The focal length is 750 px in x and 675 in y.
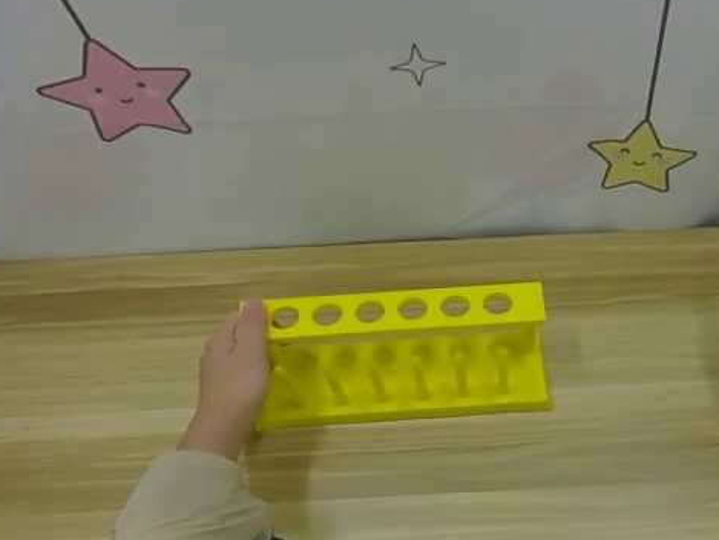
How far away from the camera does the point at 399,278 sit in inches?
26.95

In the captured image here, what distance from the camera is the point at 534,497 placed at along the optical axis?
543 mm

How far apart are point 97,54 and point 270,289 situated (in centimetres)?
25.4

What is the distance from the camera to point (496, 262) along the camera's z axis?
684 millimetres

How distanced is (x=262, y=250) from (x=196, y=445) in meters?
0.281

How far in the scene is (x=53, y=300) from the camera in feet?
2.400

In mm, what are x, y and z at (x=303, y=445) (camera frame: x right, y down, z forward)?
(-42, 152, 598)

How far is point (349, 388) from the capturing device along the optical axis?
0.596m

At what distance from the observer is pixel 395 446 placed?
584 millimetres

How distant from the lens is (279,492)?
22.78 inches

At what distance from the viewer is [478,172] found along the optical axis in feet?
2.135

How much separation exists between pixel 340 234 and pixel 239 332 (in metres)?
0.189

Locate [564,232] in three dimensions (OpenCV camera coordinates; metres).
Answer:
(0.198, -0.040, 0.708)

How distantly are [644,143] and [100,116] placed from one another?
428 millimetres

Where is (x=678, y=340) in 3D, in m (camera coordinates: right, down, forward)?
(0.269, 0.066, 0.601)

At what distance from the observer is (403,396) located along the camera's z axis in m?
0.593

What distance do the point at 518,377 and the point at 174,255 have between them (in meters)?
0.355

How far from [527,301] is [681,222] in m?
0.241
